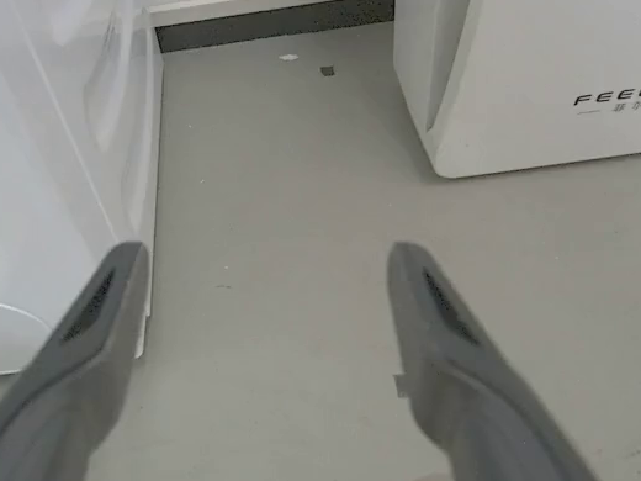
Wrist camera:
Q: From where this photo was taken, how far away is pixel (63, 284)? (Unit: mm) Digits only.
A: 412
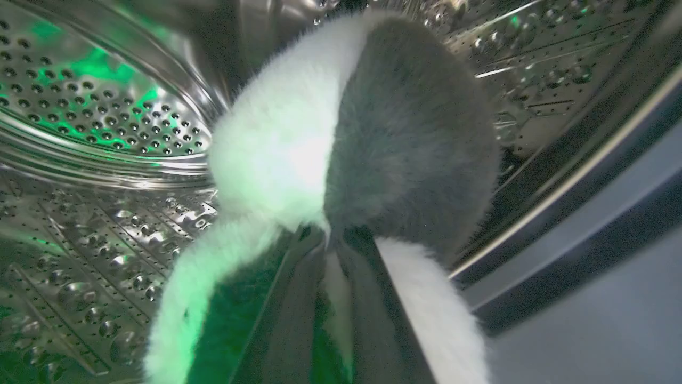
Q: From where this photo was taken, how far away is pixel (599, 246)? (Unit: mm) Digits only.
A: 103
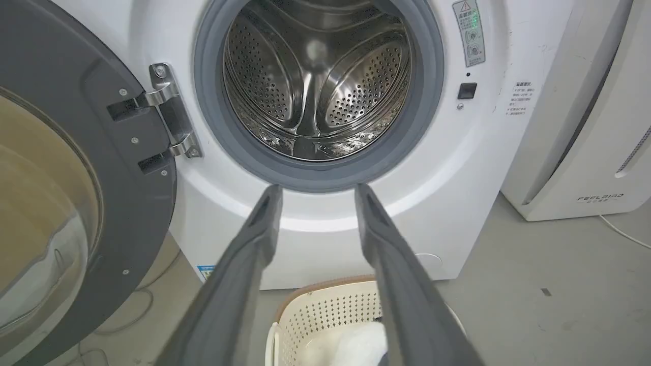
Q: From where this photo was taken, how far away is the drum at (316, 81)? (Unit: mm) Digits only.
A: 723
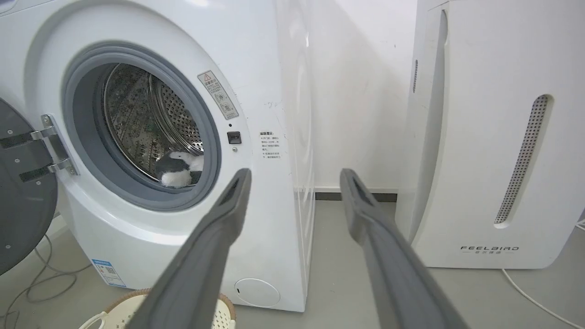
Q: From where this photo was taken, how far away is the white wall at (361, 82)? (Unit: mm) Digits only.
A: 782
